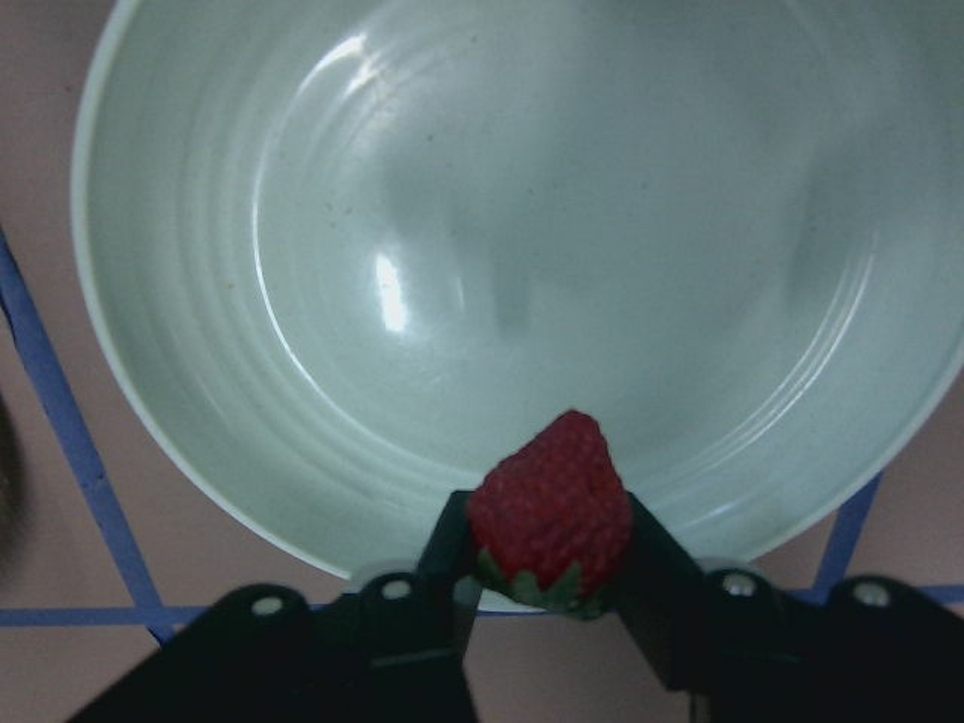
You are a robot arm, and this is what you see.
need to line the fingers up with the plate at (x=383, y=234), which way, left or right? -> left
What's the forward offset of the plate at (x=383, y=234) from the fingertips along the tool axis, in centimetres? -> 1.7 cm
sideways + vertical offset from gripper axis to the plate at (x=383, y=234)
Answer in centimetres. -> left by 3.7 cm / up by 6.5 cm
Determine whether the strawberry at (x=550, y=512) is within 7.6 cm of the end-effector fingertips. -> yes
